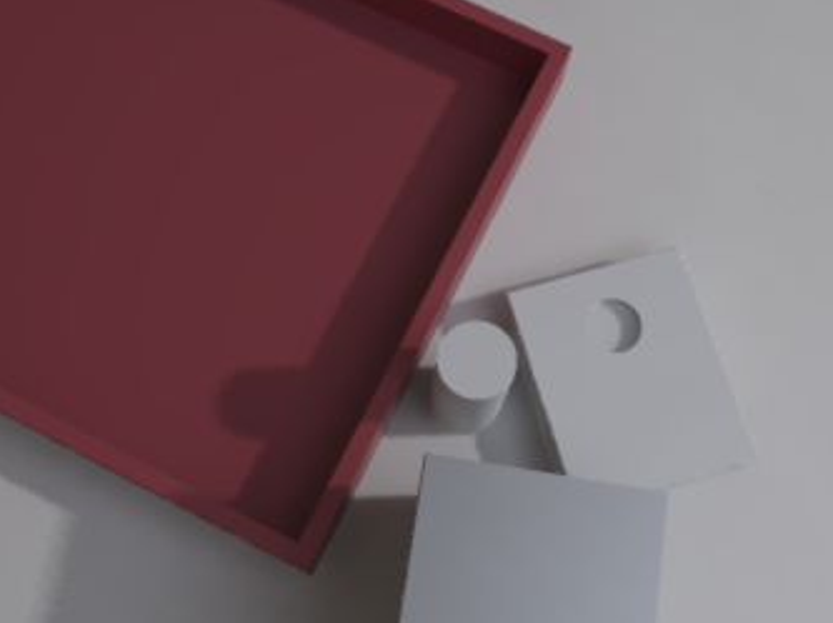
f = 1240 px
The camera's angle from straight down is 15°.
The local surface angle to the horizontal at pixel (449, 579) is 0°.
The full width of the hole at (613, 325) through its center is 16 millimeters.
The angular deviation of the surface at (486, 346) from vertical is 90°.
